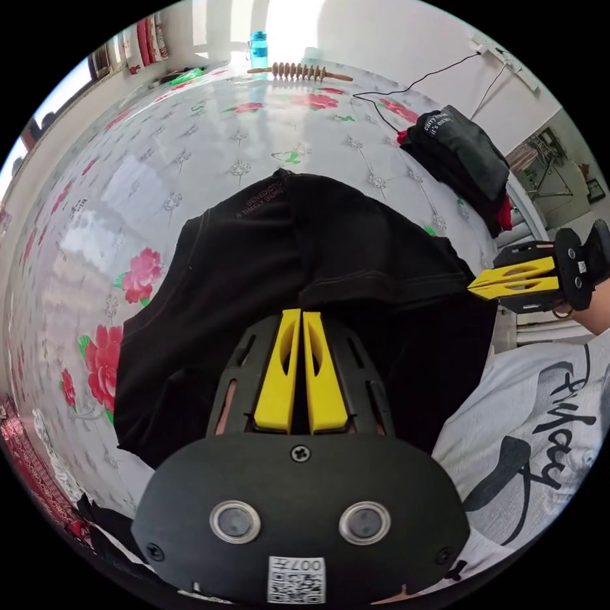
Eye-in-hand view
Pixel (451,236) lies at roughly 0.27 metres from the camera.
Pixel (383,193) sits 0.27 metres from the camera.
From where the picture was taken, pixel (215,233) is about 0.20 metres away.
